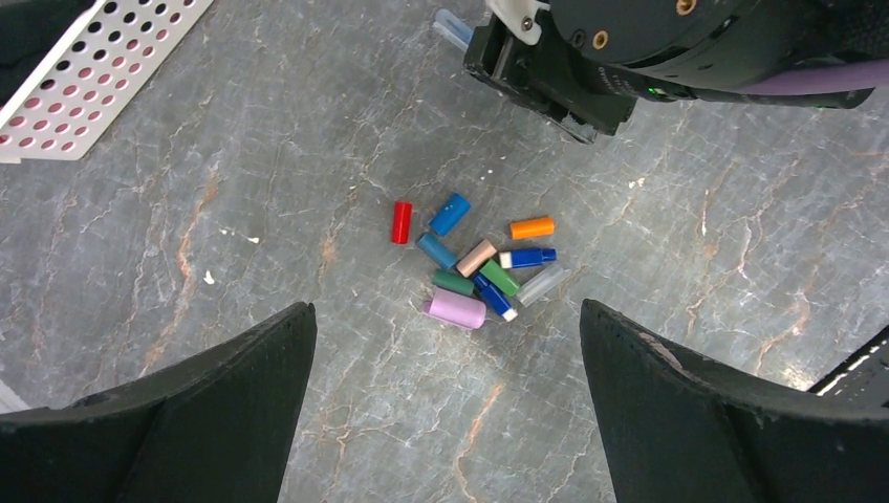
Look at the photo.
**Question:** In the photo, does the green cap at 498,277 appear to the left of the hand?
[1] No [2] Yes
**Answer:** 1

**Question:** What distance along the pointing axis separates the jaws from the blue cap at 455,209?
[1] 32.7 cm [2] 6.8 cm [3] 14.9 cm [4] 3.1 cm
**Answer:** 3

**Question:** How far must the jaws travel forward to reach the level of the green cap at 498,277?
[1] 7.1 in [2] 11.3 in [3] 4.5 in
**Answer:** 3

